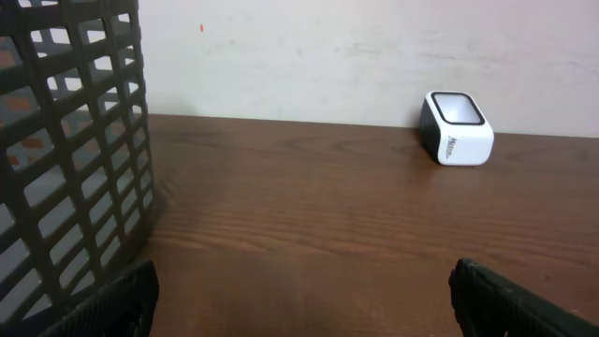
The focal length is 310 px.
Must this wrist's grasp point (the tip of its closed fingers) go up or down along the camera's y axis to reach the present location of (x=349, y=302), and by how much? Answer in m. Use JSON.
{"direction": "down", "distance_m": 0.087}

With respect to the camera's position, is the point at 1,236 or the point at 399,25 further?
the point at 399,25

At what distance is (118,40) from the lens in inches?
8.78

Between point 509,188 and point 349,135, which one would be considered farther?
point 349,135

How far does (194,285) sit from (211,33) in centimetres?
44.8

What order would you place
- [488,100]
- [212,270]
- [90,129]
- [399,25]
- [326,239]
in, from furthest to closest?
[488,100] → [399,25] → [326,239] → [212,270] → [90,129]

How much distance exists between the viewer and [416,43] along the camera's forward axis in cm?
54.5

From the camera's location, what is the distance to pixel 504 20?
0.521 meters

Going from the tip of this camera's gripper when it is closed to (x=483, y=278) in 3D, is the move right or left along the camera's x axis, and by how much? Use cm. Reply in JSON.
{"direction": "right", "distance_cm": 4.8}

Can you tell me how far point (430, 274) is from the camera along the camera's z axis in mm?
304

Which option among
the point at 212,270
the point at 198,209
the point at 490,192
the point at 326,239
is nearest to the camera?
the point at 212,270

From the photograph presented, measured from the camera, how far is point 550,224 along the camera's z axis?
0.376m

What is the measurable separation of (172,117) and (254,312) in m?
0.478

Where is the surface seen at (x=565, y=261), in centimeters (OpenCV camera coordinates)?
(28.5, 10.0, 32.4)

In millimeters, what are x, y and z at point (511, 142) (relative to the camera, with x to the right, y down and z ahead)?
(403, -51, 578)

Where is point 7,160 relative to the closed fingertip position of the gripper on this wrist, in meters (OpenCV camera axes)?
(-0.138, -0.038, 0.047)

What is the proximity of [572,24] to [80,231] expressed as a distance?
2.475 ft

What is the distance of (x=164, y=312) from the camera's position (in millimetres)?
259

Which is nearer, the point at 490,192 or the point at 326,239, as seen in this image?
the point at 326,239

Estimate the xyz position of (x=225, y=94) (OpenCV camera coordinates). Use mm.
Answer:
(-153, -150, 605)

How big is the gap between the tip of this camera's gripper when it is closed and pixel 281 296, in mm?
201

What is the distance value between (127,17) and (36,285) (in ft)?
0.675

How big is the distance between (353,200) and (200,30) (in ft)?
1.346

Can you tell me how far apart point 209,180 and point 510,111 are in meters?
0.593

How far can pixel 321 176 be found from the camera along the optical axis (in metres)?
0.452

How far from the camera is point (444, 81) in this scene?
1.901ft

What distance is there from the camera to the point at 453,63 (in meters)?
0.560
